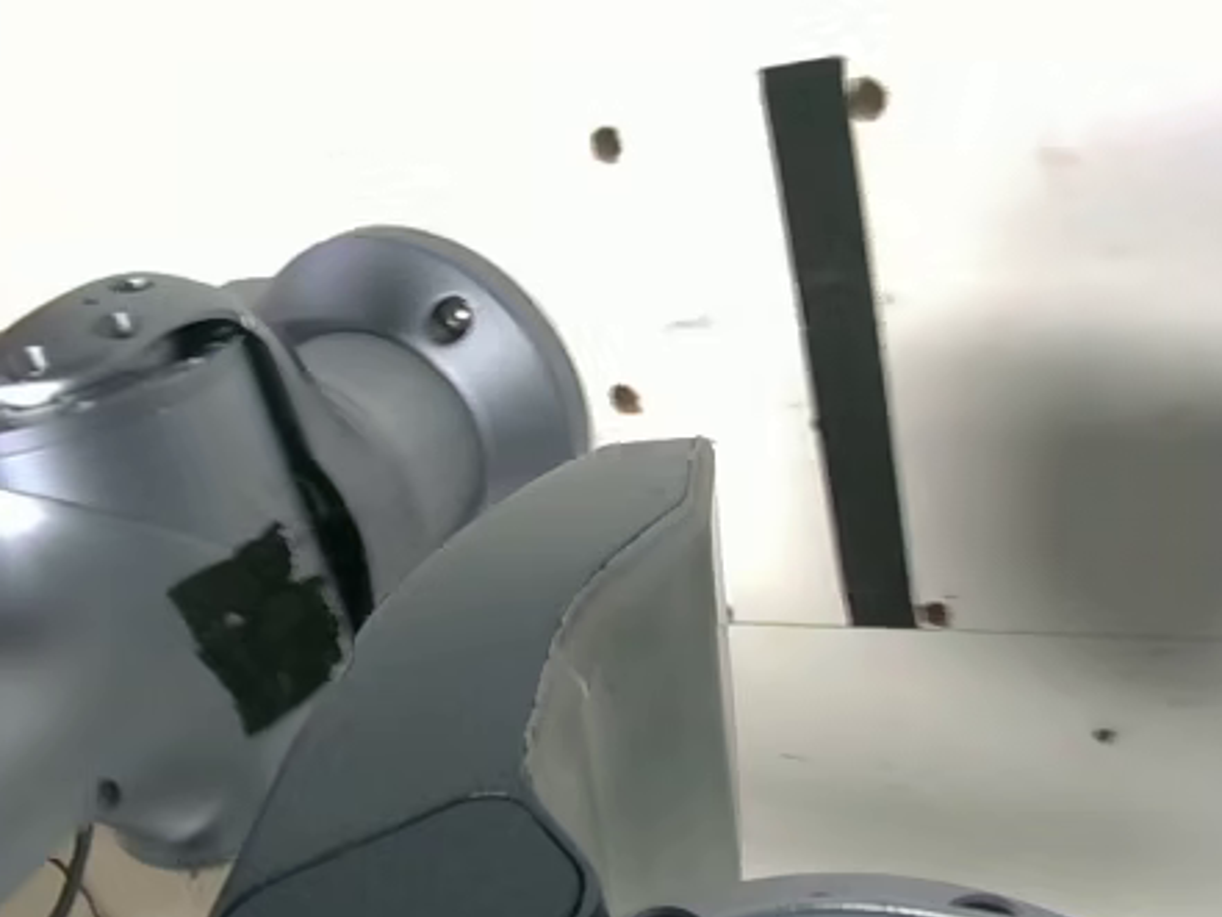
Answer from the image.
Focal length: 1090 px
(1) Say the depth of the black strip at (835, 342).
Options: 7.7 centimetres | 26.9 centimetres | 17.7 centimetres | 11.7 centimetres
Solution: 26.9 centimetres
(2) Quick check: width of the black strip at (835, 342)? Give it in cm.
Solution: 1.8 centimetres
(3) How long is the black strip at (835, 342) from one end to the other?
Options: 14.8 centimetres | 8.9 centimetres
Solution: 14.8 centimetres
